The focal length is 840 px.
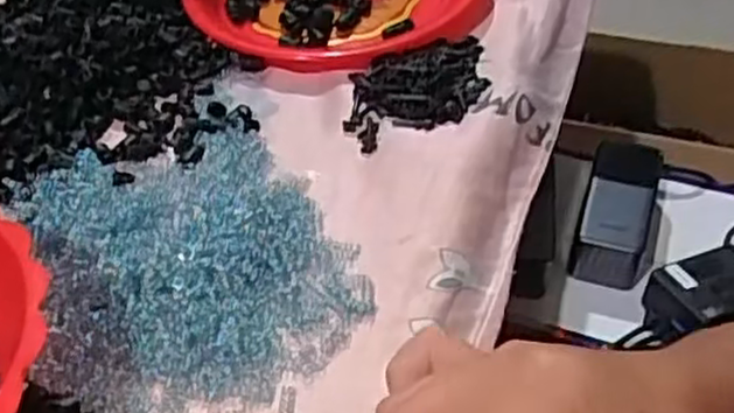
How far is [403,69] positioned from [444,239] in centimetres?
16.9

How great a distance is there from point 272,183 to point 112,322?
0.148m

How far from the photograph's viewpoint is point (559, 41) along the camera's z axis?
72.7 centimetres

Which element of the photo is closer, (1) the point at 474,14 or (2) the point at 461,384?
(2) the point at 461,384

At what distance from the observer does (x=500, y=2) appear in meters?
0.740

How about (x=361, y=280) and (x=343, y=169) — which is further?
(x=343, y=169)

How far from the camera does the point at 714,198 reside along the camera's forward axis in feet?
2.575

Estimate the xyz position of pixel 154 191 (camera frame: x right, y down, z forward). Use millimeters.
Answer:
(-144, -10, 561)

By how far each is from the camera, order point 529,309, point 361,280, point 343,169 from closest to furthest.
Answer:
point 361,280, point 343,169, point 529,309

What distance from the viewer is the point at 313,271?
508mm

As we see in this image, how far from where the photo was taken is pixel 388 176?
1.872 feet

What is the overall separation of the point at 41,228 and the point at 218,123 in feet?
0.502

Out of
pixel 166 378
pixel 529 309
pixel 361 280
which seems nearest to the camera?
pixel 166 378

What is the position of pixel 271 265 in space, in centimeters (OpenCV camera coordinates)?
(-5.8, 3.5, 50.3)

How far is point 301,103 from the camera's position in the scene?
0.655 metres

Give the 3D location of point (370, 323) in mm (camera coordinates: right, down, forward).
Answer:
(1, 67, 481)

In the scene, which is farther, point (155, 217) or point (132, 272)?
point (155, 217)

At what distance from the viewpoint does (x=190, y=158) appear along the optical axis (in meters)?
0.591

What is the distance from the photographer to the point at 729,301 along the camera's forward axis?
63.9cm

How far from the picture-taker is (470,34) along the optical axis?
702 mm

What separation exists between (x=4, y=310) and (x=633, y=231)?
1.574 ft

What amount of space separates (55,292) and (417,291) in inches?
8.39

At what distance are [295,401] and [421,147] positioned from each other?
0.219 meters
